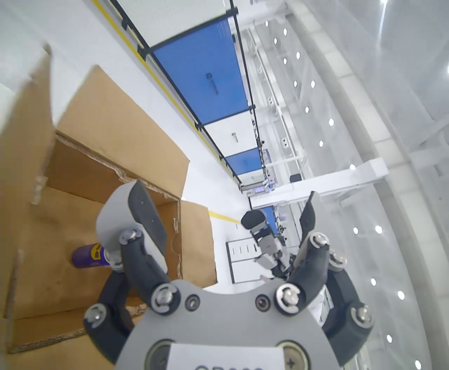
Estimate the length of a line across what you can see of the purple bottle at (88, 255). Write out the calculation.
Physical size ~ 4.2 cm
Endpoints: (88, 244), (90, 267)
Size in pixels = sqrt((90 - 88)**2 + (267 - 244)**2) = 23 px
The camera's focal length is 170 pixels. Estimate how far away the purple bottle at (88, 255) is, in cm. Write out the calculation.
Distance = focal length * physical size / size in pixels = 170 * 4.2 / 23 = 31.0 cm
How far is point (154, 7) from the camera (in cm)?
152.2
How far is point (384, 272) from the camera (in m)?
5.454
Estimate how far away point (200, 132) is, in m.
3.353
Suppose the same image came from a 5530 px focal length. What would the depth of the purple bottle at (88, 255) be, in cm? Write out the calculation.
Distance = focal length * physical size / size in pixels = 5530 * 4.2 / 23 = 1009.8 cm
